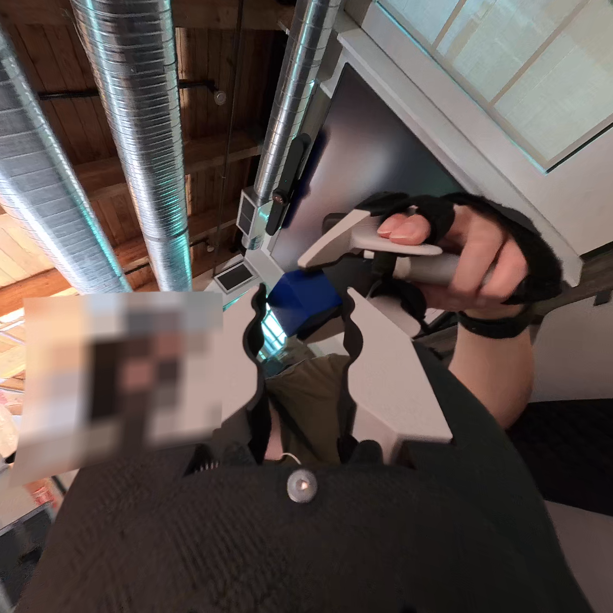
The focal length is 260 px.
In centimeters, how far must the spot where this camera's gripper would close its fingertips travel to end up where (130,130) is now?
222.9

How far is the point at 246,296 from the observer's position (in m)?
0.119

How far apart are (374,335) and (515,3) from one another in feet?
9.788

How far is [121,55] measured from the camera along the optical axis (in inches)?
52.85

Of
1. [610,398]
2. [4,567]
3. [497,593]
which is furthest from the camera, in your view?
[4,567]

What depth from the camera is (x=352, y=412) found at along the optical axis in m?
0.071

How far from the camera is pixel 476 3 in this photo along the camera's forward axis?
1.856 meters

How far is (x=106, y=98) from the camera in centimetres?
153.8

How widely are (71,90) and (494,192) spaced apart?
3.380 meters

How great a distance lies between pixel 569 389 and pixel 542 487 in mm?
161

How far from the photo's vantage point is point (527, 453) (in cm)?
29.7

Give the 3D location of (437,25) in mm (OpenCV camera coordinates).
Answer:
(1044, -2240, 2049)

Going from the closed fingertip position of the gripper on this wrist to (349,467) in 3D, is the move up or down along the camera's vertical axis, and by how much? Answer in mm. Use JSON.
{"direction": "down", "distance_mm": 46}

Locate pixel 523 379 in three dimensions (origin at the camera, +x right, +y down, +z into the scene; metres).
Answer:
(0.250, 0.084, 0.296)

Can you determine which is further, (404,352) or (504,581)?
(404,352)

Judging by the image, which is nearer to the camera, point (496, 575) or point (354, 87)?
point (496, 575)

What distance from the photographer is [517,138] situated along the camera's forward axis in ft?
6.787

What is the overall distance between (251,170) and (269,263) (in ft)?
5.420

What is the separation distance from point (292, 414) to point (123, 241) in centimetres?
396.8

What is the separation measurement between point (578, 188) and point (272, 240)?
3.872 m

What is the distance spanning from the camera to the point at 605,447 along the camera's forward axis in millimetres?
249

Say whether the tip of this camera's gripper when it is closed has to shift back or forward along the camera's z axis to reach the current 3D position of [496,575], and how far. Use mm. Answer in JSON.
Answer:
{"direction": "back", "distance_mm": 113}

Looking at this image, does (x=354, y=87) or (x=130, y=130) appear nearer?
(x=354, y=87)

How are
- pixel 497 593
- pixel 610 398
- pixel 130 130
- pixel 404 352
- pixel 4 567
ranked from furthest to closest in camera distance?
1. pixel 130 130
2. pixel 4 567
3. pixel 610 398
4. pixel 404 352
5. pixel 497 593

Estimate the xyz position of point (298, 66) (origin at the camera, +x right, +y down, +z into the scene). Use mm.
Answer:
(-62, -2001, 2142)

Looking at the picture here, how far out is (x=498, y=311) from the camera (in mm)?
235

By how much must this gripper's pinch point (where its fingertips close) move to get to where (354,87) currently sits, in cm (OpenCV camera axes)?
(23.2, -104.3, 108.7)
